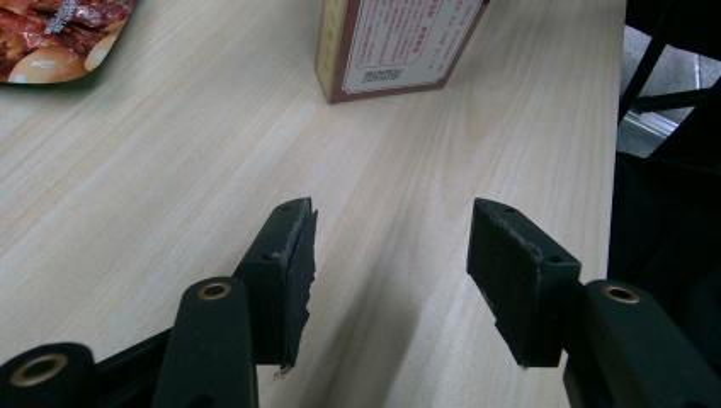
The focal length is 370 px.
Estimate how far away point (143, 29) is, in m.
0.155
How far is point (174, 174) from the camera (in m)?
0.129
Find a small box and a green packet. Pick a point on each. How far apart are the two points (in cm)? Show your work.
Small box: pixel (391, 41), depth ≈ 13.8 cm
Green packet: pixel (58, 33), depth ≈ 13.7 cm
Gap across the image ≈ 12.5 cm
Depth gap = 13.8 - 13.7 = 0.1 cm
Distance = √(gap across the image² + depth gap²) = √(12.5² + 0.1²) = 12.5 cm
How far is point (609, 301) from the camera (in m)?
0.060
